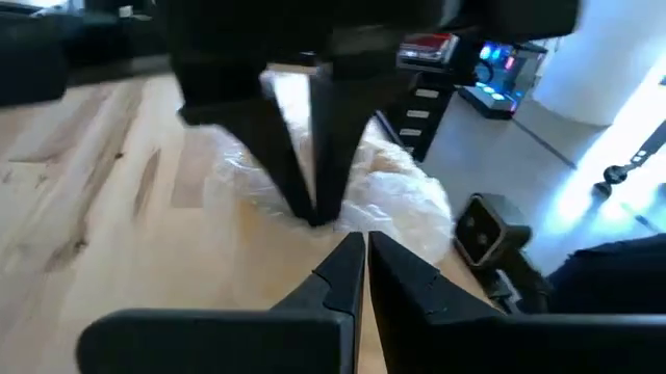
How far away does the surface at (310, 30) sit from the point where this was shot?
(1) 0.07 metres
(2) 0.10 metres
(3) 0.15 metres
(2) 0.10 metres

What distance separates the surface at (574, 64) from the camera?
(1) 3.41 metres
(2) 2.38 metres
(3) 4.89 metres
(4) 1.66 metres
(2) 2.38 metres

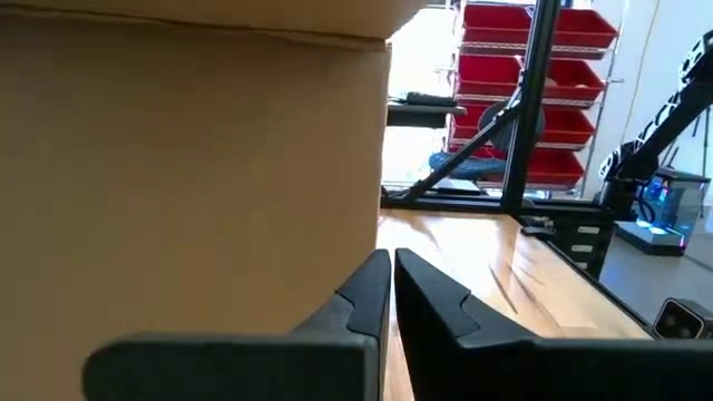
How far away does the surface at (626, 118) sit from the point where this was shot?
(1) 1.48 metres
(2) 0.45 metres
(3) 2.67 metres
(4) 0.82 metres
(3) 2.67 metres

What distance separates the surface at (644, 21) from the camera?
(1) 1.34 metres
(2) 0.71 metres
(3) 2.54 metres
(4) 0.38 metres
(3) 2.54 metres

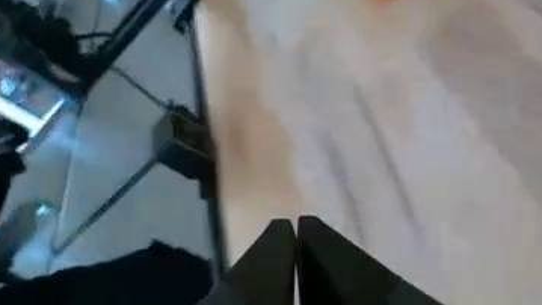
How far away does the surface at (396, 268) sit from the point where this was shot?
(1) 0.26 metres
(2) 0.64 metres
(3) 0.40 metres
(4) 0.16 metres
(1) 0.26 metres

What distance separates the surface at (314, 200) from the camera?
(1) 0.56 metres
(2) 1.68 metres
(3) 0.32 metres
(4) 0.97 metres
(3) 0.32 metres

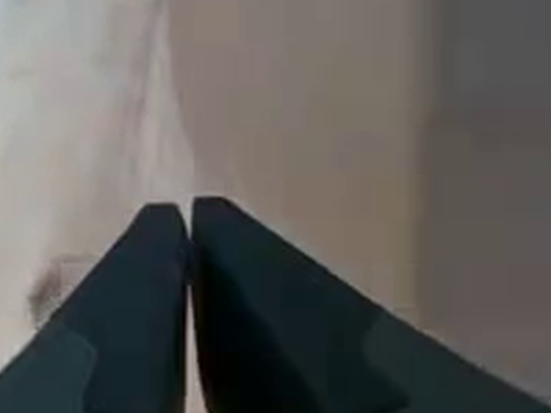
How far away does the surface at (150, 98) sit from the point where this was shot?
(1) 0.30 metres
(2) 0.45 metres
(2) 0.45 metres

What distance separates the surface at (161, 284) from the camera?
(1) 0.15 metres
(2) 0.29 metres
(3) 0.08 metres
(3) 0.08 metres

